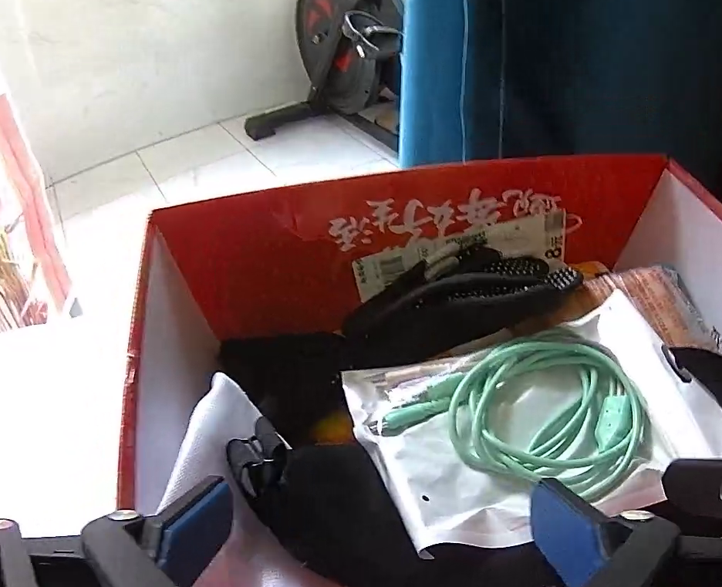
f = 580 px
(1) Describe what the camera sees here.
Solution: An open red box with pale inner sides sits on the near side of a bright room, holding a coiled green cable on a white packet along with various black items. Behind it are a tiled floor, a blue surface and part of what looks like an exercise bike. Gripper fingers with blue pads show along the bottom edge.
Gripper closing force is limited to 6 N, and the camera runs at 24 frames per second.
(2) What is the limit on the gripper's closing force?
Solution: The gripper's closing force is limited to 6 N.
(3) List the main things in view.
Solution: There is an open box, a coiled cable, a white packet, black fabric-like items, a printed label, part of an exercise machine and gripper fingers.
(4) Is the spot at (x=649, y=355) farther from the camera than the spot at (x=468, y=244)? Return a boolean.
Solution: False
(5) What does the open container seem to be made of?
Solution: Cardboard or stiff paperboard
